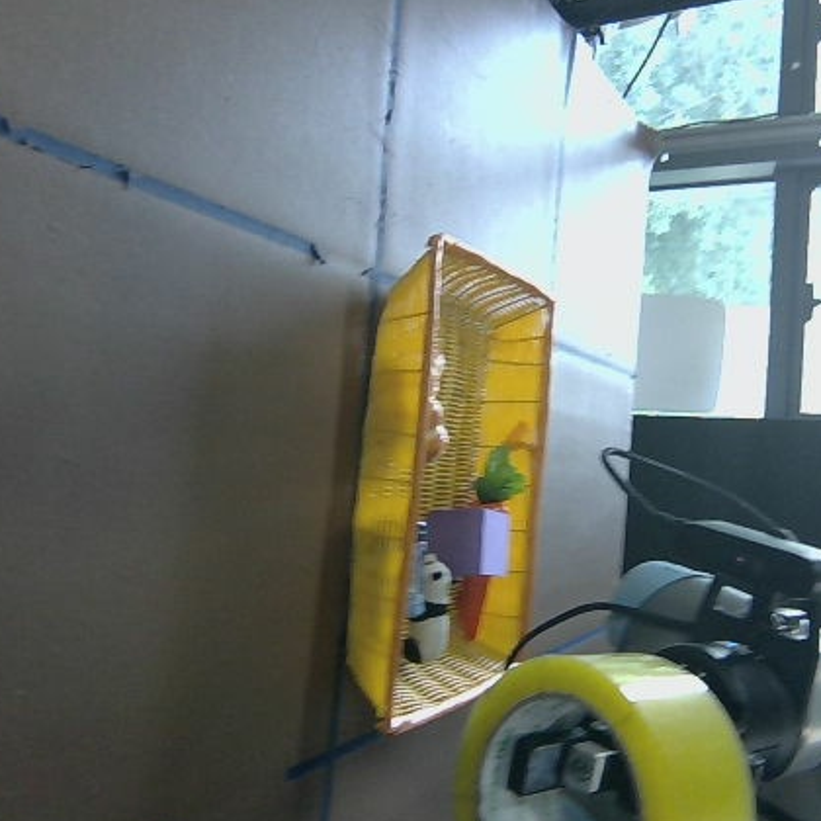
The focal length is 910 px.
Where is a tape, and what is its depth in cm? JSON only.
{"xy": [661, 737], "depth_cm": 34.2}
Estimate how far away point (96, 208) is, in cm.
50.8
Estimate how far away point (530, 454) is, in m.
0.962
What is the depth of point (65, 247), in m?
0.489
